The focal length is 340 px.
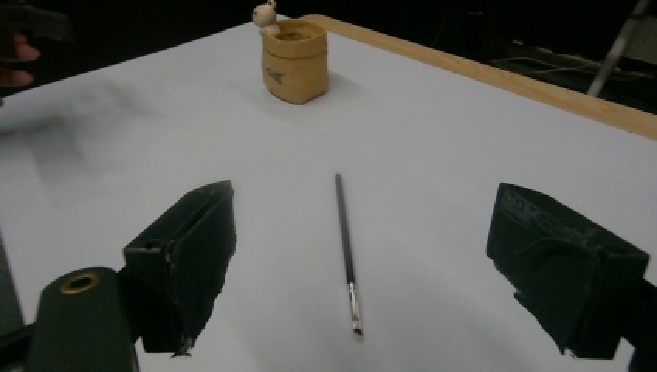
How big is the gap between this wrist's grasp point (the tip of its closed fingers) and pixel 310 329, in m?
0.131

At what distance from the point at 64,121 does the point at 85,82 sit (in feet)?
0.335

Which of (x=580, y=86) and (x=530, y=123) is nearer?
(x=530, y=123)

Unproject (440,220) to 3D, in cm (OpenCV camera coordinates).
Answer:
(9.2, 2.7, 27.0)

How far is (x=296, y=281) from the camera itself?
0.779ft

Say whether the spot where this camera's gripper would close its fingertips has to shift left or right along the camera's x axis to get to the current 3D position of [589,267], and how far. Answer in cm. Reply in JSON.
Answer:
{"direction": "right", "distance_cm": 4.1}

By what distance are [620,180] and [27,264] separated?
495 mm

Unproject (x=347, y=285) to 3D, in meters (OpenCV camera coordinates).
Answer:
(0.014, 0.069, 0.233)

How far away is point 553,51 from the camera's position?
1.876m

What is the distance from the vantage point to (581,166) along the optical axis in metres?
0.309

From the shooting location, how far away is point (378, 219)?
10.79 inches

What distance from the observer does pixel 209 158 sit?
33.9 cm

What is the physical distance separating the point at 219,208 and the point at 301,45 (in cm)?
32.1

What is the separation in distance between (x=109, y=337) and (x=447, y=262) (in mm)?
230

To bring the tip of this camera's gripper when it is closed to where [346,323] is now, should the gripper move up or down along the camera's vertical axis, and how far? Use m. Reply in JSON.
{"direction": "down", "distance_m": 0.079}

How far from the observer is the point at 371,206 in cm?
28.4

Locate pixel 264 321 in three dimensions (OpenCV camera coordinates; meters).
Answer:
(-0.041, 0.087, 0.217)

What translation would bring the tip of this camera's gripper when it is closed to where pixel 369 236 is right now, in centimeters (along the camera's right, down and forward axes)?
(2.4, 3.0, 15.0)

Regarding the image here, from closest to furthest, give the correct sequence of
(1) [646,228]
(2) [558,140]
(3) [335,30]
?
(1) [646,228] < (2) [558,140] < (3) [335,30]

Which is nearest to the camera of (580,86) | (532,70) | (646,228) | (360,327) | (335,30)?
(360,327)

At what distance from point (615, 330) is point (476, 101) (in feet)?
1.230

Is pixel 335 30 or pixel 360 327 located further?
pixel 335 30

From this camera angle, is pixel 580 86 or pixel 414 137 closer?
pixel 414 137

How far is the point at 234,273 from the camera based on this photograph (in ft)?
0.800

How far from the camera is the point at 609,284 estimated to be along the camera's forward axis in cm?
6.2

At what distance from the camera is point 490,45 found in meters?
1.534
